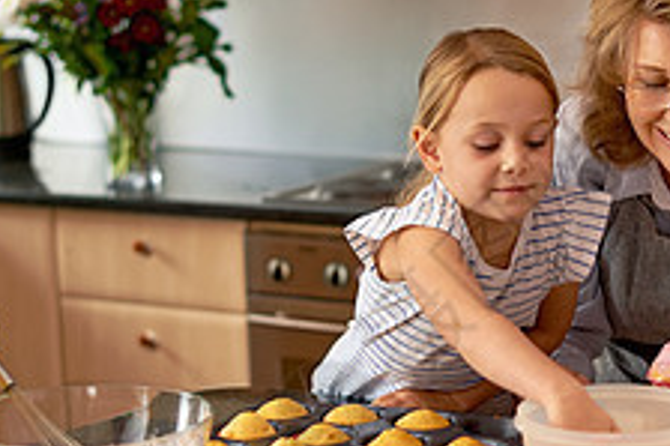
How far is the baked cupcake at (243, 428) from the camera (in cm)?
203.1
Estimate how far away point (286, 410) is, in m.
2.107
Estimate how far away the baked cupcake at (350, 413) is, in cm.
207.2
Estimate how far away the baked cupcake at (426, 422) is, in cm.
203.1
